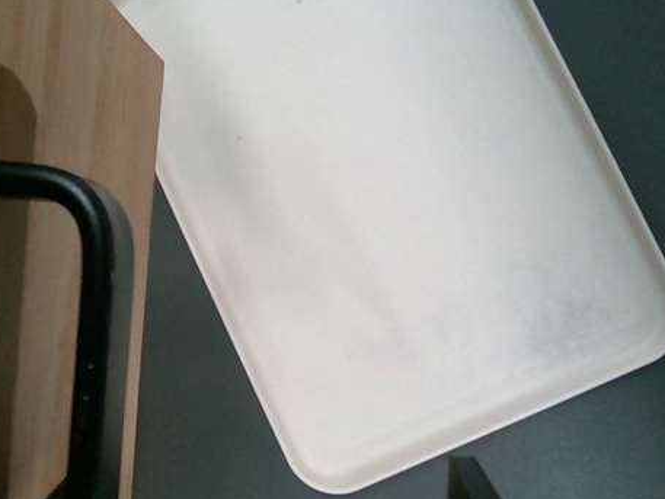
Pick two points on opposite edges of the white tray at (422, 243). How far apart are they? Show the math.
Actual span ≈ 26.8 cm
Edges: (194, 251), (570, 80)
Span in the image = √((570 − 194)² + (251 − 80)²) = 413 px
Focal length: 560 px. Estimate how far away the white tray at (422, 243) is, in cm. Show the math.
Distance from the camera = focal length × actual span / span in the image = 560 × 26.8 / 413 = 36.3 cm
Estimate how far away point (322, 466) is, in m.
0.372
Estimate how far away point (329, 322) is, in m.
0.372
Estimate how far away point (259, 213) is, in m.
0.378
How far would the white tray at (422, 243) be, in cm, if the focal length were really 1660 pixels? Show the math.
Distance from the camera = focal length × actual span / span in the image = 1660 × 26.8 / 413 = 107.7 cm
